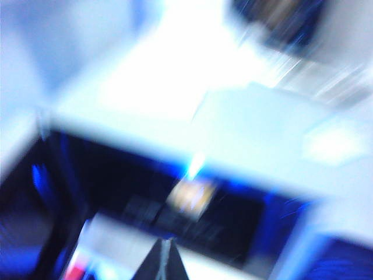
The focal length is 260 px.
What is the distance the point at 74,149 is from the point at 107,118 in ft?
0.308

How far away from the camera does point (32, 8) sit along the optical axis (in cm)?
46.9

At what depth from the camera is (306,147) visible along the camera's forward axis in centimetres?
31.3

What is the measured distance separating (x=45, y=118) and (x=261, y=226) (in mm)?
311

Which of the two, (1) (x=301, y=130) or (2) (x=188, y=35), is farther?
(2) (x=188, y=35)

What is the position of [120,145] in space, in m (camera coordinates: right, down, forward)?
(-0.086, 0.008, 0.329)

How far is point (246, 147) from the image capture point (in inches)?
12.24

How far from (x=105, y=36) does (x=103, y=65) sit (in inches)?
11.71

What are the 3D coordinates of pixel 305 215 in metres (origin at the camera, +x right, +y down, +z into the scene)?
(0.129, 0.085, 0.297)

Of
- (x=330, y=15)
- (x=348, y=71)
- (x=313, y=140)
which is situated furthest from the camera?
(x=330, y=15)

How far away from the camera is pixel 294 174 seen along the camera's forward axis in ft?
0.938

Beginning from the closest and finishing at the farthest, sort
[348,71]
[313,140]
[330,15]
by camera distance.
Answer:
[313,140] → [348,71] → [330,15]

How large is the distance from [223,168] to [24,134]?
0.831 feet

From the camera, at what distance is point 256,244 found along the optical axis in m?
0.378

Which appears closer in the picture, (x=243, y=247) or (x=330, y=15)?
(x=243, y=247)

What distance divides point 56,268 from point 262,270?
1.182 feet

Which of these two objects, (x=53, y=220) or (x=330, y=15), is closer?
(x=53, y=220)

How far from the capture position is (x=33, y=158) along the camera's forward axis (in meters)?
0.357

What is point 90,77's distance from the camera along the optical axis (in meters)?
0.406

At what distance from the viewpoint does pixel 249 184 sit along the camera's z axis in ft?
0.964

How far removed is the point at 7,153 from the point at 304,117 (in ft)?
1.253

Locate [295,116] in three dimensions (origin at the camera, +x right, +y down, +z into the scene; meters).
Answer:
(0.140, -0.030, 0.353)

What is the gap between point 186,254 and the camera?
470 mm
